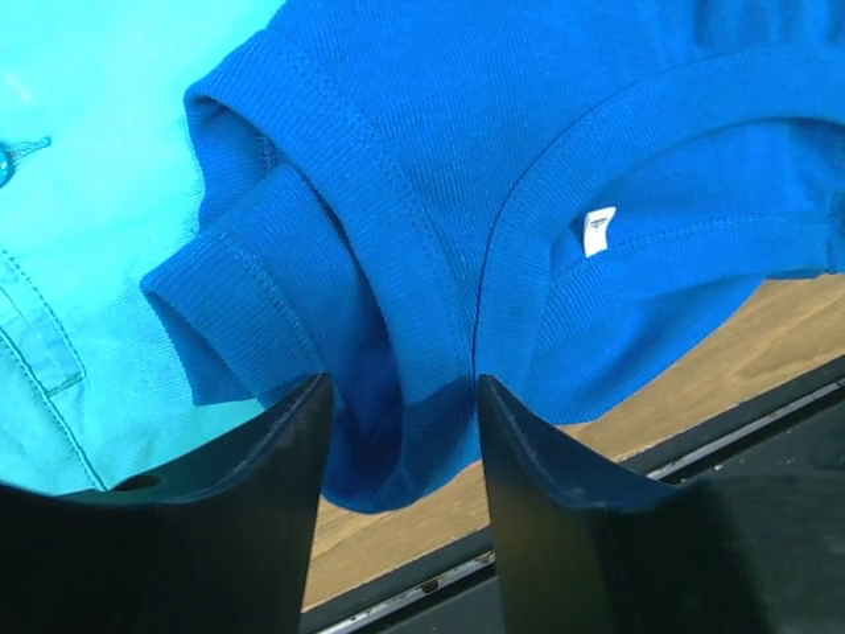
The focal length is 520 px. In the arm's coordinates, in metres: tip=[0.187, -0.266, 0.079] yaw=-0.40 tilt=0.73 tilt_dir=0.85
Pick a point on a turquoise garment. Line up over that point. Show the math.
Turquoise garment: pixel (101, 194)
Going straight down, the gripper lands at: (403, 388)
Gap right in the image ≈ -0.085 m
Gap up in the image ≈ 0.056 m
Image right, in the arm's axes = (cos(yaw), sin(yaw)) = (cos(-0.40), sin(-0.40)) = (0.921, -0.389)
Image up, in the arm's axes = (-sin(yaw), cos(yaw)) = (0.389, 0.921)
Move = gap right × image right + gap up × image up = -0.085 × (0.921, -0.389) + 0.056 × (0.389, 0.921) = (-0.057, 0.085) m
New position = tip + move = (0.187, -0.266) + (-0.057, 0.085) = (0.130, -0.181) m
Length of the move = √((-0.057)² + 0.085²) = 0.102 m
Lined up already (within 0.02 m)? 0.102 ≥ 0.02, so no
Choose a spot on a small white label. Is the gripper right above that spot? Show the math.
Small white label: pixel (597, 221)
Going straight down, the gripper lands at: (403, 388)
Gap right in the image ≈ 0.068 m
Gap up in the image ≈ 0.047 m
Image right, in the arm's axes = (cos(yaw), sin(yaw)) = (cos(-0.40), sin(-0.40)) = (0.921, -0.389)
Image up, in the arm's axes = (-sin(yaw), cos(yaw)) = (0.389, 0.921)
Move = gap right × image right + gap up × image up = 0.068 × (0.921, -0.389) + 0.047 × (0.389, 0.921) = (0.081, 0.017) m
New position = tip + move = (0.187, -0.266) + (0.081, 0.017) = (0.268, -0.249) m
Length of the move = √(0.081² + 0.017²) = 0.083 m
Lined up (within 0.02 m)? 0.083 ≥ 0.02, so no
